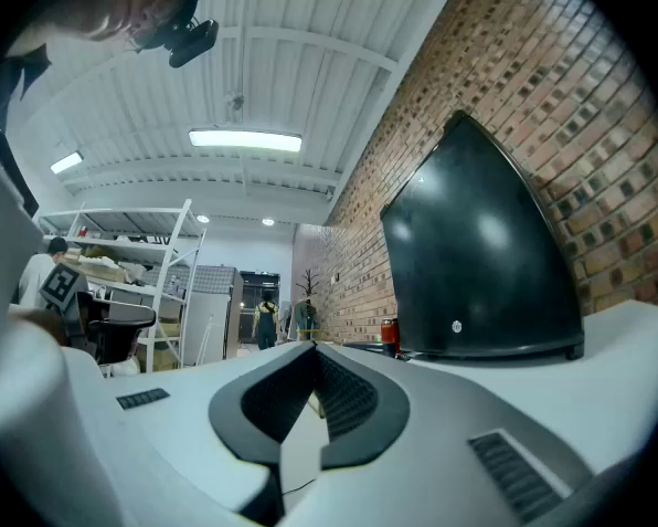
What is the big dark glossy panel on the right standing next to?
a brick wall
How far is pixel 435,349 from me, looking through this camera? Measure in centimeters.
Its depth is about 30.6 centimetres.
Depth reading at pixel 230,337? Measure in centimeters.
Roughly 235.5 centimetres from the viewpoint.
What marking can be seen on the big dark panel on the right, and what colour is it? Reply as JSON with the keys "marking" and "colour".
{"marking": "small round emblem", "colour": "white"}
Give the depth of the spot near 471,257 relative to the camera. Measure in centimeters.
24.8 centimetres, roughly.
What distance is there between the spot near 471,257 and pixel 248,215? Measure in centimeters.
It's about 284.9 centimetres.
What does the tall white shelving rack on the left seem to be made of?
painted metal
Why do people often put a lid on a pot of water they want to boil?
A lid traps the heat and steam, so the water boils sooner.
